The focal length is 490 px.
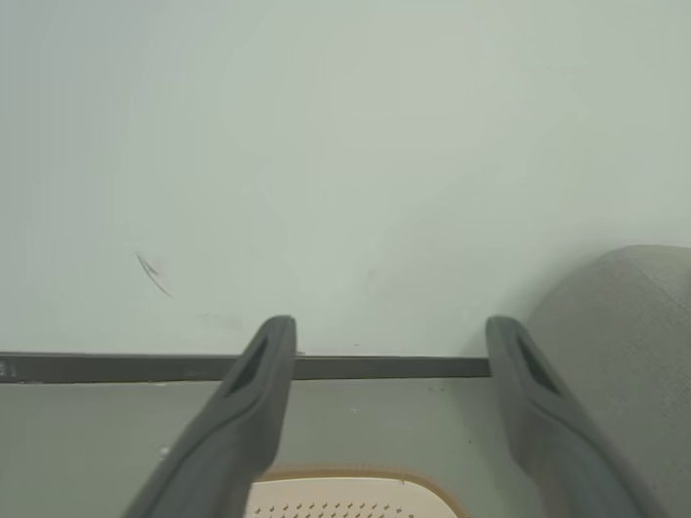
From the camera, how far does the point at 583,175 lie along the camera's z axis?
59.3 centimetres

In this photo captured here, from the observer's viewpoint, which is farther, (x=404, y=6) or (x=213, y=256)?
(x=213, y=256)

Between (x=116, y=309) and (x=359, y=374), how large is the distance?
337mm

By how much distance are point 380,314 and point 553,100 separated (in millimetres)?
346

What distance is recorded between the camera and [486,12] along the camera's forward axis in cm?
44.9

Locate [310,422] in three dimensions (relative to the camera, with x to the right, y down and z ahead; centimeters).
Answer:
(-4.4, 21.7, 65.1)

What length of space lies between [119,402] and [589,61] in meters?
0.663

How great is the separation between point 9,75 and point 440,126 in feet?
1.250

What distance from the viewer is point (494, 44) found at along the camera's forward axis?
469 mm

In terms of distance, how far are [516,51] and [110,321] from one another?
528mm

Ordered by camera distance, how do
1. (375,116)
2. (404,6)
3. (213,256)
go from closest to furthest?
(404,6) → (375,116) → (213,256)

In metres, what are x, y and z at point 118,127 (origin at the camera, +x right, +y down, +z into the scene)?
(-0.199, -0.116, 0.454)

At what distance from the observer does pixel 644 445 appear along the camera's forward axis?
0.494 m

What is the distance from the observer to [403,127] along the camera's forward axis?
1.665ft

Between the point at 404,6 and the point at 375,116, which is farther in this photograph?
the point at 375,116

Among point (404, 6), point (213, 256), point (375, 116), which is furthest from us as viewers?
point (213, 256)

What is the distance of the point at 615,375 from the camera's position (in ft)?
1.764

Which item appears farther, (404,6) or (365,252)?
(365,252)

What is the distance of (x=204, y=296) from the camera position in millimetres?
589

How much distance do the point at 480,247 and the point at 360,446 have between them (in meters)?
0.306

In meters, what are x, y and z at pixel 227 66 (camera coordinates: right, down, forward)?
(-0.102, -0.167, 0.439)

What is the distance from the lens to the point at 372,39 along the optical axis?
0.447m

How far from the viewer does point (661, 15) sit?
48.0 cm
